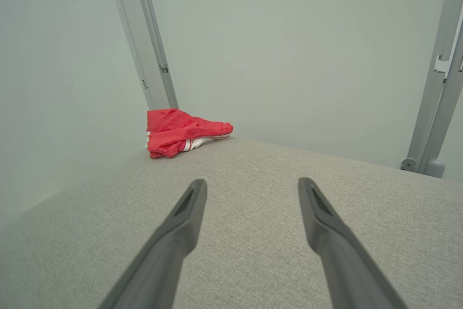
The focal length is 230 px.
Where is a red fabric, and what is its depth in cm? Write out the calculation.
Position in the image: (174, 127)
Opposite edges: (150, 134), (232, 129)
Apparent size = sqrt((232 - 150)^2 + (134 - 129)^2) = 82 px
Actual size: about 19.9 cm
Distance = focal length * actual size / apparent size = 230 * 19.9 / 82 = 55.8 cm
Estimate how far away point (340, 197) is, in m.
0.317
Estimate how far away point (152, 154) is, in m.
0.506
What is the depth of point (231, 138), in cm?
59.2
